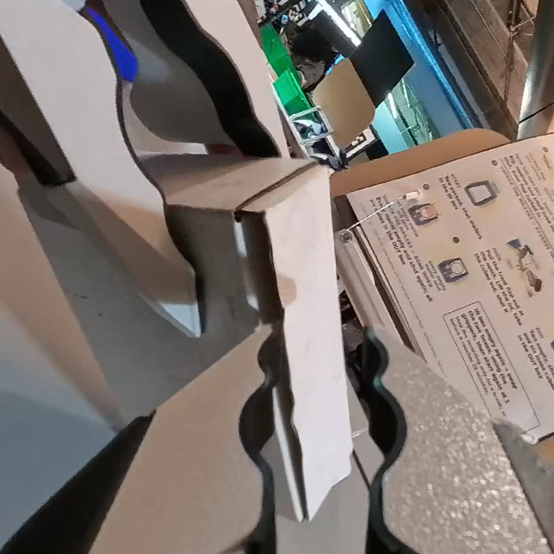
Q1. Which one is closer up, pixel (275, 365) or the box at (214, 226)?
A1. pixel (275, 365)

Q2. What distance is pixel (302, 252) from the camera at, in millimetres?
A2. approximately 164 millimetres

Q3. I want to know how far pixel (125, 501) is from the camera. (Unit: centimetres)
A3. approximately 7.3 centimetres

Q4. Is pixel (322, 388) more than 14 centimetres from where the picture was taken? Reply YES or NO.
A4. YES

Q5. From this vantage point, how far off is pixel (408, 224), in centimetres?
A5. approximately 45.8 centimetres

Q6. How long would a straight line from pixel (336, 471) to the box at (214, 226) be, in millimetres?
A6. approximately 130 millimetres

